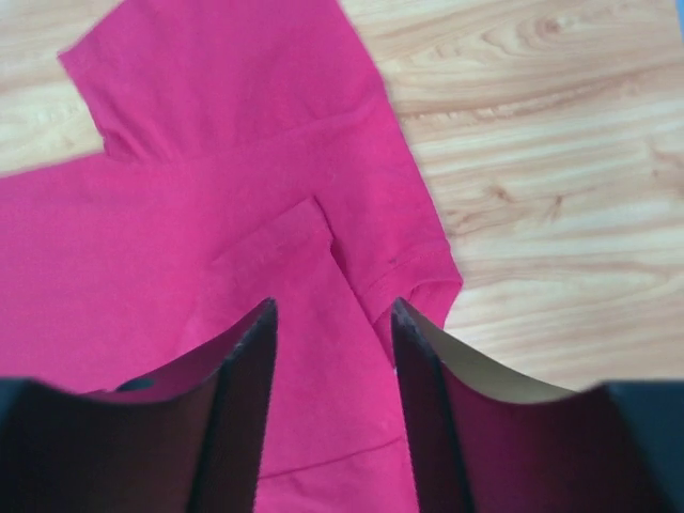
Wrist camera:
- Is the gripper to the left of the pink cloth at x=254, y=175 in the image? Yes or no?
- no
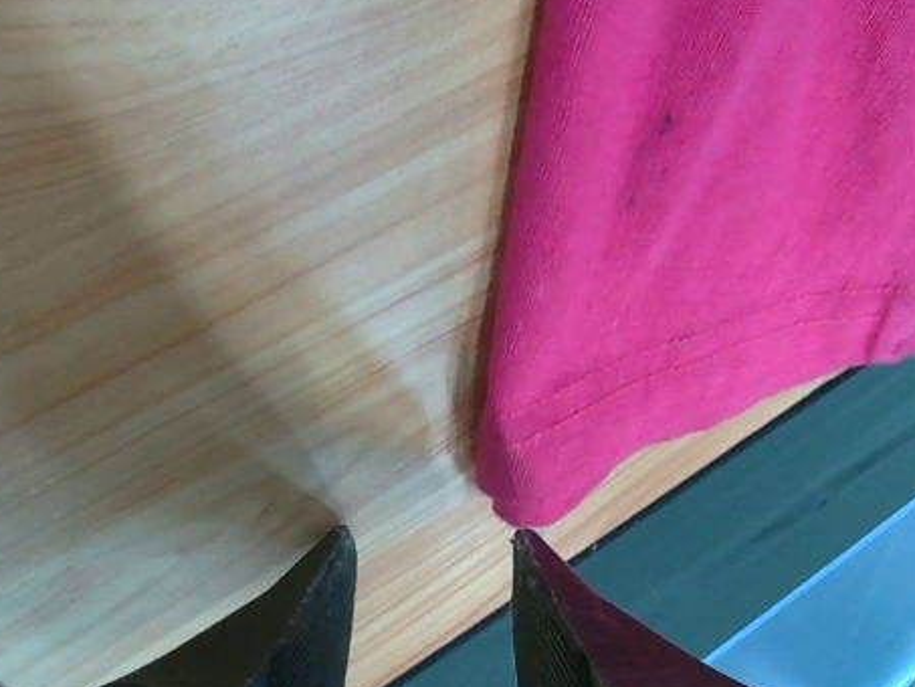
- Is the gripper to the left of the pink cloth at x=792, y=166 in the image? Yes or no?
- yes
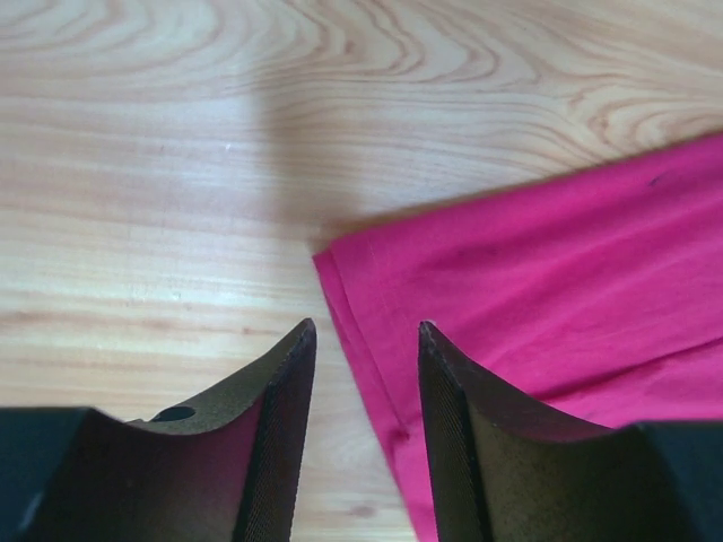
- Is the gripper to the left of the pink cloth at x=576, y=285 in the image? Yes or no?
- yes
